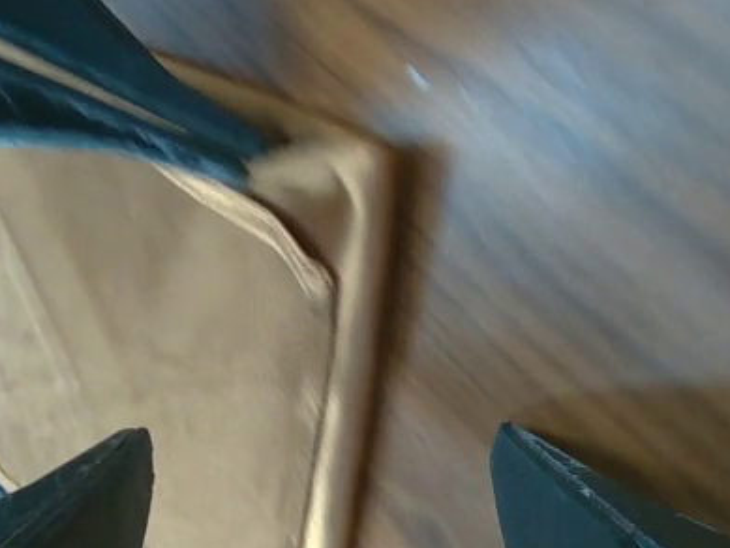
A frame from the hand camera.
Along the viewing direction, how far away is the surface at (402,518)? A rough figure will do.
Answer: 18 cm
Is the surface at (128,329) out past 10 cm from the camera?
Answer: Yes
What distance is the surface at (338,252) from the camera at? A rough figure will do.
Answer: 17 cm
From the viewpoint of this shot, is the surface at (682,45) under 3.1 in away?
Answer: No
